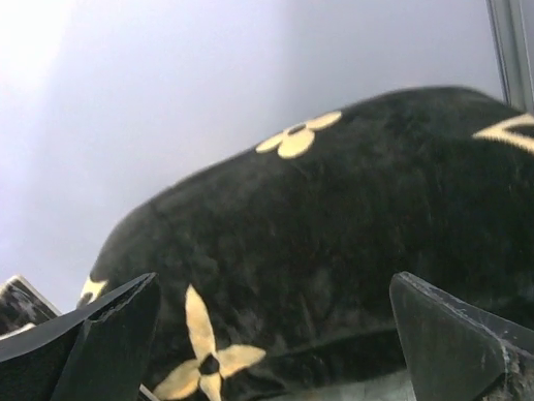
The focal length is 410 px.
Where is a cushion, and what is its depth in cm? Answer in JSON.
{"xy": [276, 250], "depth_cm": 38.2}
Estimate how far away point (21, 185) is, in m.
0.726
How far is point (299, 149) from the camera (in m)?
0.428
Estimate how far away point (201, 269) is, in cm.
40.9
